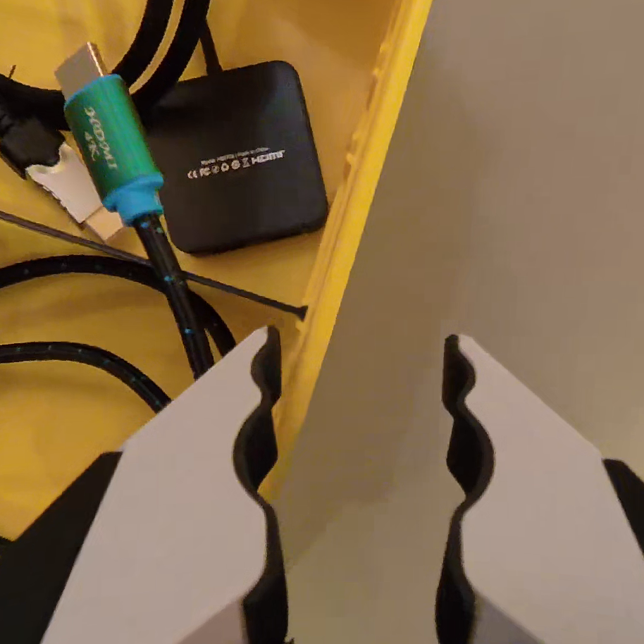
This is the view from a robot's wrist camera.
- closest to cam between the spot at pixel <470, 451> and the black square HDMI switch near <239, 156>?
- I'd say the spot at pixel <470, 451>.
- How far do you reckon the black square HDMI switch near <239, 156> is from the plug near <111, 149>?
- My estimate is 8 centimeters.
- i need the depth for the plug near <111, 149>
- Its depth is about 15 centimeters.
- Checking: how far is the spot at pixel <73, 29> from my camera right now?
- Estimated at 24 centimeters.
- How far off is the spot at pixel <432, 547> from whoever took this picture?
- The spot at pixel <432, 547> sits about 23 centimeters away.
- the camera and the spot at pixel <487, 556> more than 3 centimeters apart? (yes/no)
- Yes.
